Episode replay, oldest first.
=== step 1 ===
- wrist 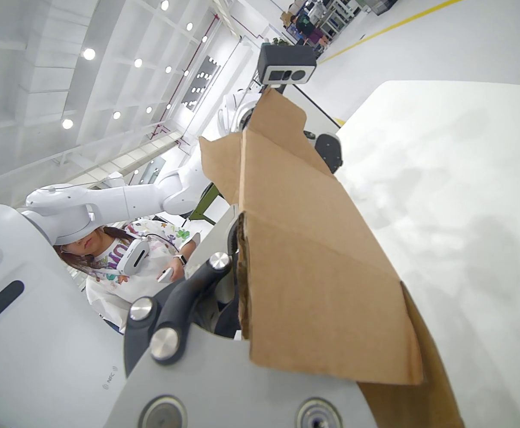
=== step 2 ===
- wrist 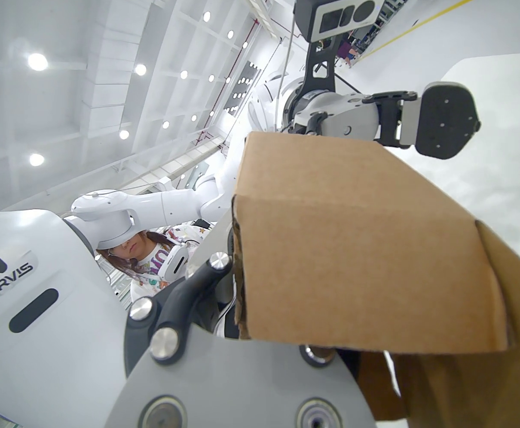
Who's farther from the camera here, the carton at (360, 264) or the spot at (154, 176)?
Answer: spot at (154, 176)
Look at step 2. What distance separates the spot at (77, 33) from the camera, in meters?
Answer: 2.58
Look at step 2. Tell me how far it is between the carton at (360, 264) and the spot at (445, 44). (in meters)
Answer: 2.02
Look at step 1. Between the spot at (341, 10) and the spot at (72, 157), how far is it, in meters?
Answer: 5.74
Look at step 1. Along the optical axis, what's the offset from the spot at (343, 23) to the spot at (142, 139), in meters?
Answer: 3.19
